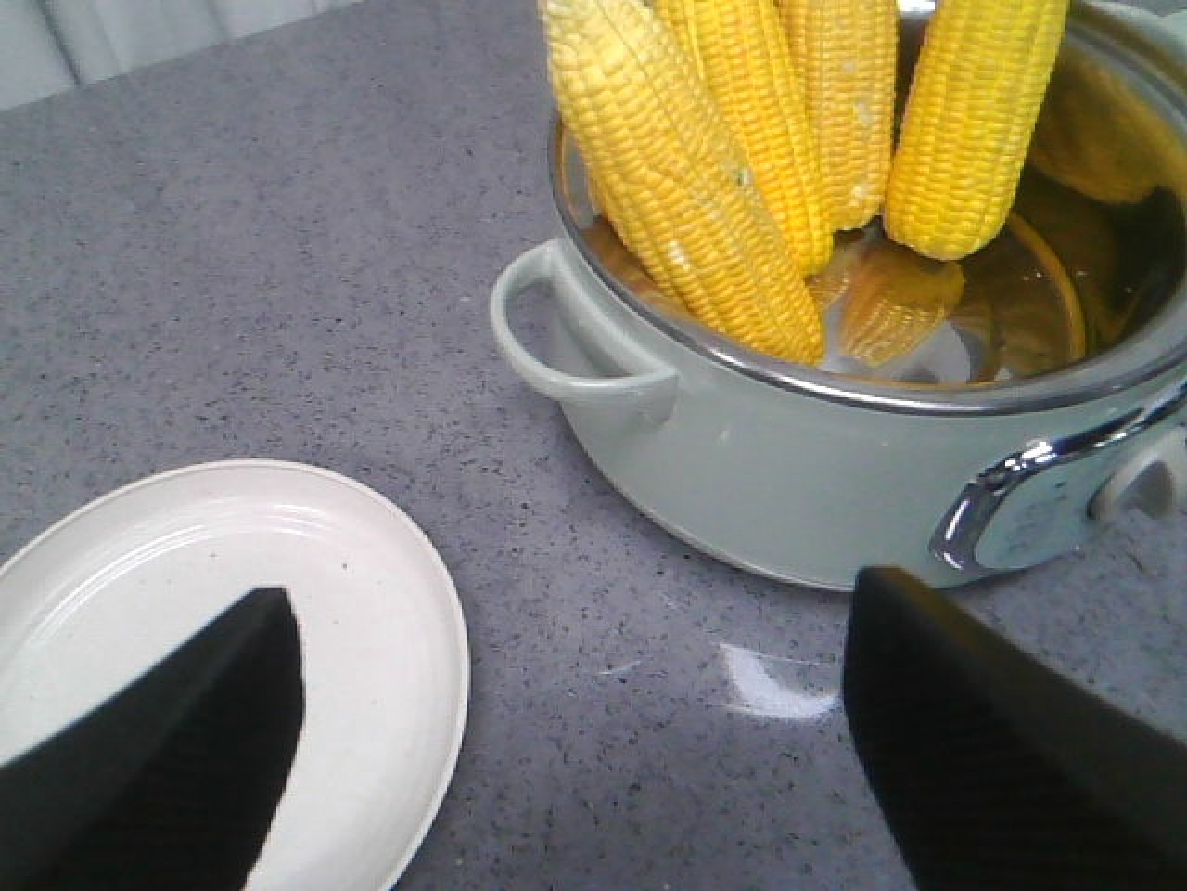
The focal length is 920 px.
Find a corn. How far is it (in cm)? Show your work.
Location: (987, 56)
Opposite edges: (908, 102), (1027, 137)
Apparent size = sqrt((1027 - 908)**2 + (137 - 102)**2) = 124 px
Actual size ~ 4.6 cm
Depth = focal length * actual size / apparent size = 920 * 4.6 / 124 = 34.1 cm
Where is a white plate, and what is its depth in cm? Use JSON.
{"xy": [108, 589], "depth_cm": 36.5}
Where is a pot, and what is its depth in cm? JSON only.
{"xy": [802, 474], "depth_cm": 28.8}
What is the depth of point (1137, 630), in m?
0.36
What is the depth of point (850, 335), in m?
0.40
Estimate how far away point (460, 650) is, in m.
0.33
